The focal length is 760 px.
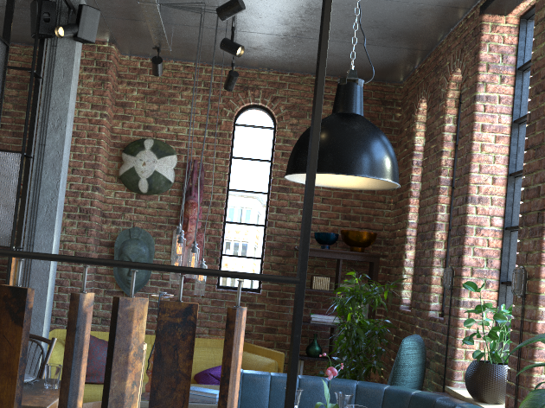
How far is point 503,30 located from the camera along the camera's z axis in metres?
4.95

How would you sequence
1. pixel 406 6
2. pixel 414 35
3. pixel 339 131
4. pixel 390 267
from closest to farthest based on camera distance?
pixel 339 131
pixel 406 6
pixel 414 35
pixel 390 267

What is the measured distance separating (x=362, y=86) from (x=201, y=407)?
264 cm

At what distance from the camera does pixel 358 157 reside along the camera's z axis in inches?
127

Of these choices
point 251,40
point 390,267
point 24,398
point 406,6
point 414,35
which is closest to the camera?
point 24,398

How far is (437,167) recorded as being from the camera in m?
5.67

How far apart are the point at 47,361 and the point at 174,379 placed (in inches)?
142

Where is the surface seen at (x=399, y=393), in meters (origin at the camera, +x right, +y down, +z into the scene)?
(0.73, 1.10, 4.39)

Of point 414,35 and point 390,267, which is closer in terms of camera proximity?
point 414,35

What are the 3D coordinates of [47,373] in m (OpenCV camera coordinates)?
(-1.15, 0.87, 3.84)

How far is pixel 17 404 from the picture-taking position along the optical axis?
1106mm

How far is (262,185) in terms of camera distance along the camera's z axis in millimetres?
7263

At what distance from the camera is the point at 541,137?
374 centimetres

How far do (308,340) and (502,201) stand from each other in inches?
109

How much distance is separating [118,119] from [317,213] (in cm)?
207

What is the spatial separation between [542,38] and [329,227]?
3.52 meters

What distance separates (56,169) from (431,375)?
3041 mm

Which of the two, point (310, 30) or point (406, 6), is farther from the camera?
point (310, 30)

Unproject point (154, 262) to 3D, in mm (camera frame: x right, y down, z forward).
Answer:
(-1092, 540, 7016)

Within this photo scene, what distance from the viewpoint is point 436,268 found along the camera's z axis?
5.54 meters

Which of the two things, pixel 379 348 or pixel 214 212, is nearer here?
pixel 379 348

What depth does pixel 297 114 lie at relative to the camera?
7205 mm

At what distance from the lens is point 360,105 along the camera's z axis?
11.3 ft
